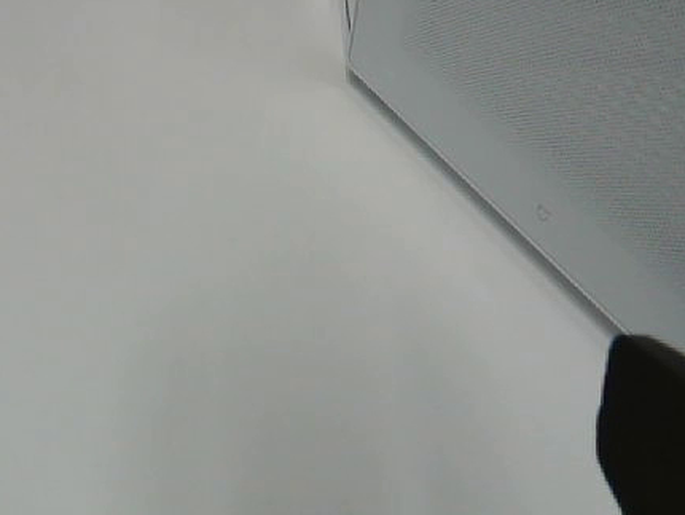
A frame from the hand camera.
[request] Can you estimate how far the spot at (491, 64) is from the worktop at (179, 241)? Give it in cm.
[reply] Straight line: 18.8 cm.
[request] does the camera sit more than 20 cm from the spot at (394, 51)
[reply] Yes
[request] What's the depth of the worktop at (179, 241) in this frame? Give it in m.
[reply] Close to 0.414 m.
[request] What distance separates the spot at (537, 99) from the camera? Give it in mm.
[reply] The camera is 389 mm from the spot at (537, 99).
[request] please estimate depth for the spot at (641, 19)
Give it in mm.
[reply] Around 324 mm.
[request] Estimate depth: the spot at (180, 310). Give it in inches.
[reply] Its depth is about 15.2 in.
